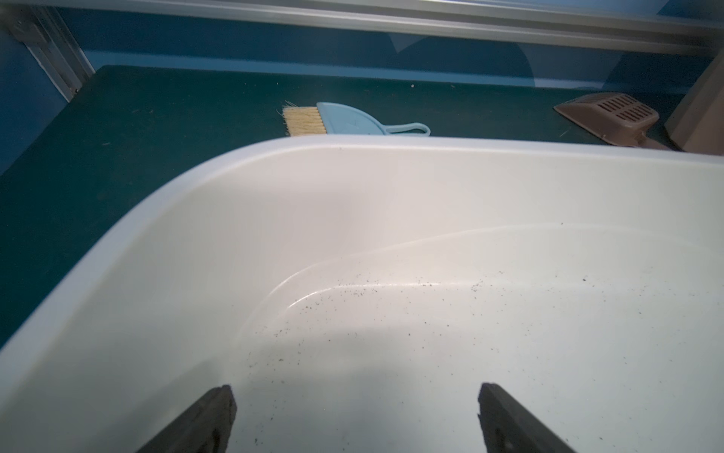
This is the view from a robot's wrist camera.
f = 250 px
What's the distance from my viewpoint to the brown slotted scoop at column 611, row 116? Use a full sentence. In this image, the depth of the brown slotted scoop at column 611, row 116 is roughly 0.295 metres.
If we only count the gripper's forward direction, how far is the blue dustpan brush at column 344, row 121 from the fingertips? Use a full sentence. The gripper's remaining advance to be level with the blue dustpan brush at column 344, row 121 is 0.225 metres.
pointing line of jaws within 0.03 metres of the blue dustpan brush at column 344, row 121 No
Where's the brown slotted scoop at column 611, row 116 relative to the claw, left or right? Use a full sentence. To grasp the brown slotted scoop at column 611, row 116, the jaws have to slide right.
Measure how far the brown slotted scoop at column 611, row 116 sits above or below the gripper's centerline in the wrist view. Use a full sentence. In the wrist camera image, the vertical offset of the brown slotted scoop at column 611, row 116 from the gripper's pointing line is 0.072 metres up.
